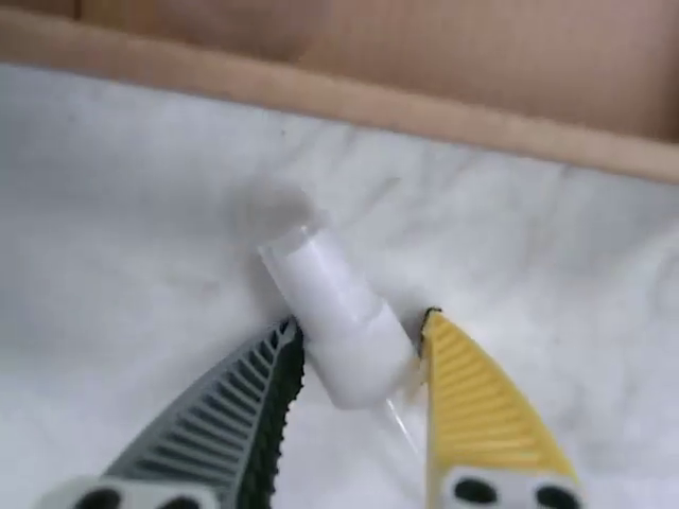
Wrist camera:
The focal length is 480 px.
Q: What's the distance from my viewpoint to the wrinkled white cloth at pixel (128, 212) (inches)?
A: 4.7
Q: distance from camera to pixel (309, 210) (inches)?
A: 4.8
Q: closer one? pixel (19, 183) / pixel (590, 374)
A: pixel (19, 183)
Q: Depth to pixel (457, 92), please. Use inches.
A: 4.8
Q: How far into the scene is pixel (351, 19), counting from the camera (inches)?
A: 4.6
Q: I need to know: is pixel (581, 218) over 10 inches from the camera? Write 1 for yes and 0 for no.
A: 0
